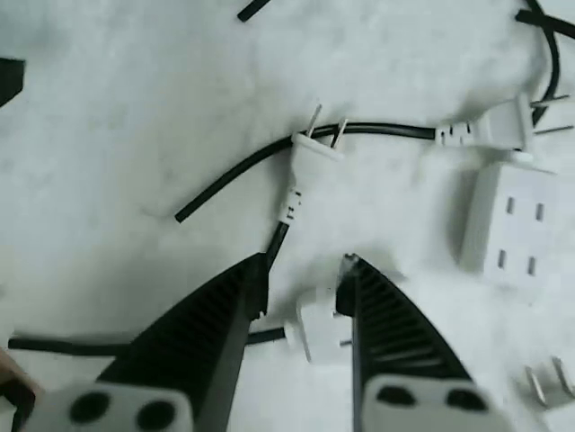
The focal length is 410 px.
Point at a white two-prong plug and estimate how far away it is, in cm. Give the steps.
Location: (314, 159)
Edges: (292, 155), (326, 180)
Span in pixels = √((326 − 292)² + (180 − 155)²) = 42 px
Real span ≈ 2.0 cm
Depth = focal length × real span ÷ span in pixels = 410 × 2.0 ÷ 42 = 19.5 cm
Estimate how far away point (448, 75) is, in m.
0.195
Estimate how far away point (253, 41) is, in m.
0.202
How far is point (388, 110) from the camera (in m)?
0.194
